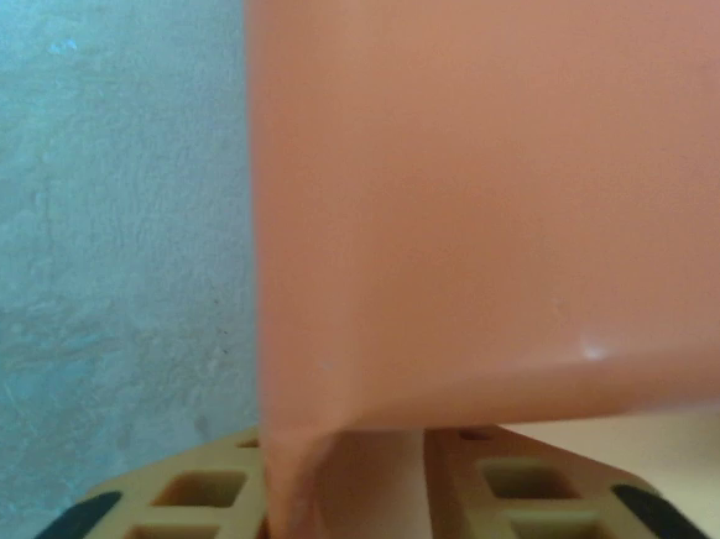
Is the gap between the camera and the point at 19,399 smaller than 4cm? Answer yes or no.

no

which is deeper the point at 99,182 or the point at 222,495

the point at 99,182

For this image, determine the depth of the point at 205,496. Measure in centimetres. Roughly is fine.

about 7cm

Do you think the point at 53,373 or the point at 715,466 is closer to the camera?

the point at 53,373

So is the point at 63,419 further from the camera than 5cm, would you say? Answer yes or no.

yes

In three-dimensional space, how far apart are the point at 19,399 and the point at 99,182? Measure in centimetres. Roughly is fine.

about 5cm

